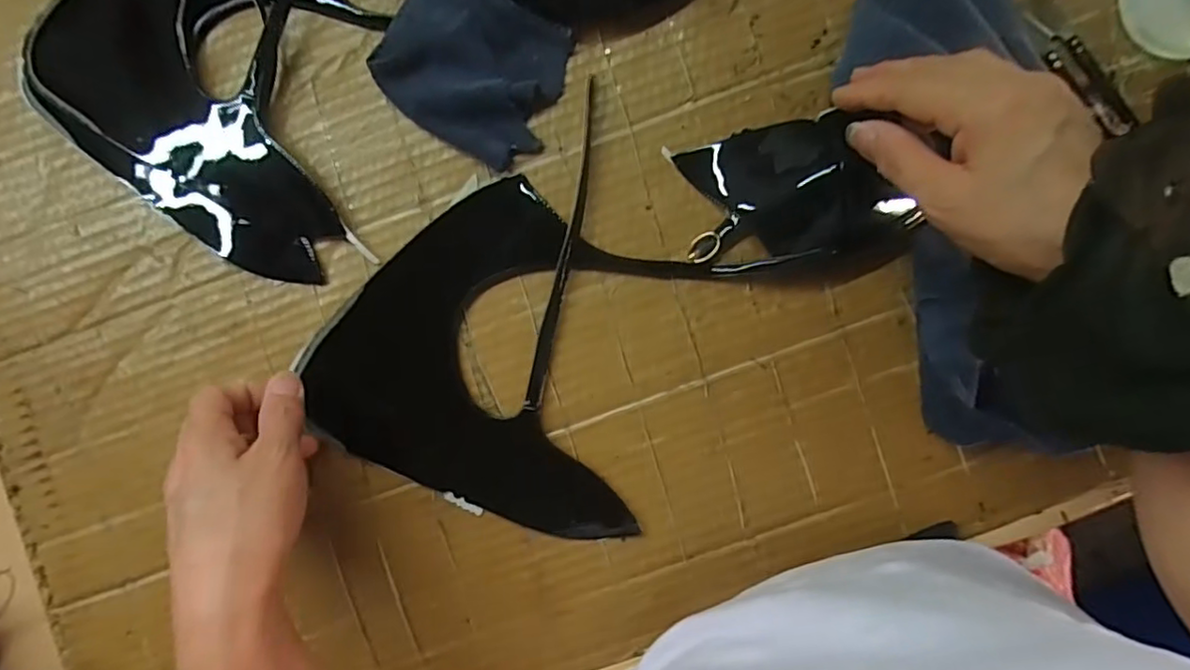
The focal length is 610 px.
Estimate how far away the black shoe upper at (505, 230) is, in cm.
33.7
